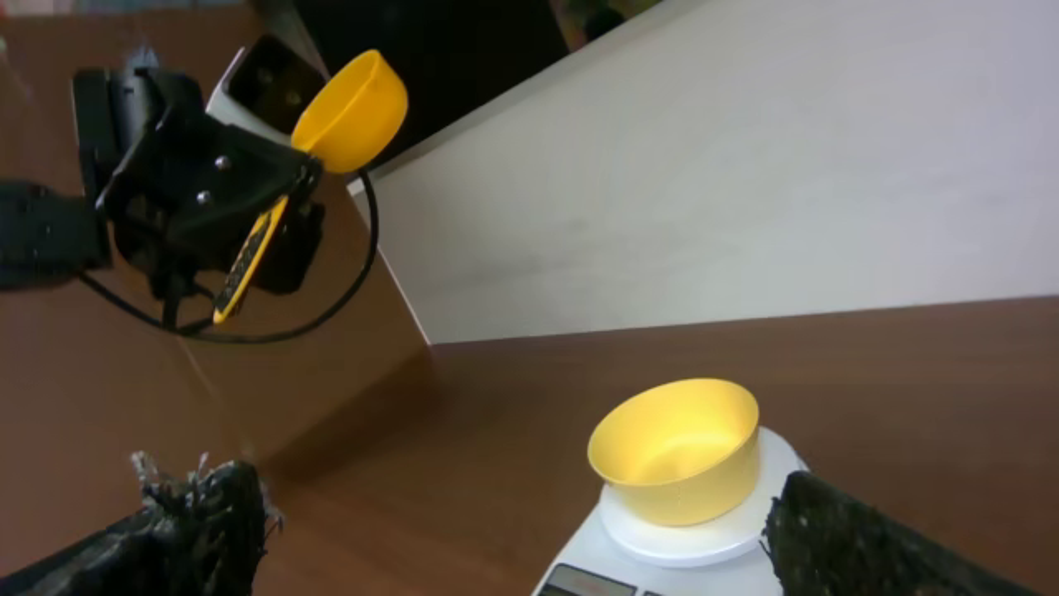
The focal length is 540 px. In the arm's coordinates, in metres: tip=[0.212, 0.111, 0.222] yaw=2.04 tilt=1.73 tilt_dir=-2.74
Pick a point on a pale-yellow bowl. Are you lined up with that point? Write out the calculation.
Pale-yellow bowl: at (674, 441)
Where the gripper would land if it went straight down: below the image
Error right in the image ≈ 0.048 m
Error up in the image ≈ 0.289 m
Image right, in the arm's axes = (cos(yaw), sin(yaw)) = (cos(2.04), sin(2.04)) = (-0.452, 0.892)
Image up, in the arm's axes = (-sin(yaw), cos(yaw)) = (-0.892, -0.452)
Move = error right * image right + error up * image up = 0.048 * (-0.452, 0.892) + 0.289 * (-0.892, -0.452) = (-0.279, -0.088) m
New position = tip + move = (0.212, 0.111) + (-0.279, -0.088) = (-0.067, 0.023) m
Length of the move = sqrt((-0.279)^2 + (-0.088)^2) = 0.293 m
Lined up (within 0.02 m)? 0.293 >= 0.02, so no
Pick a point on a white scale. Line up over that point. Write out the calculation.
White scale: at (626, 557)
Where the gripper would land if it went straight down: below the image
Error right in the image ≈ -0.013 m
Error up in the image ≈ 0.220 m
Image right, in the arm's axes = (cos(yaw), sin(yaw)) = (cos(2.04), sin(2.04)) = (-0.452, 0.892)
Image up, in the arm's axes = (-sin(yaw), cos(yaw)) = (-0.892, -0.452)
Move = error right * image right + error up * image up = -0.013 * (-0.452, 0.892) + 0.220 * (-0.892, -0.452) = (-0.190, -0.111) m
New position = tip + move = (0.212, 0.111) + (-0.190, -0.111) = (0.022, 0.000) m
Length of the move = sqrt((-0.190)^2 + (-0.111)^2) = 0.220 m
Lined up before moving (within 0.02 m)? 0.220 >= 0.02, so no
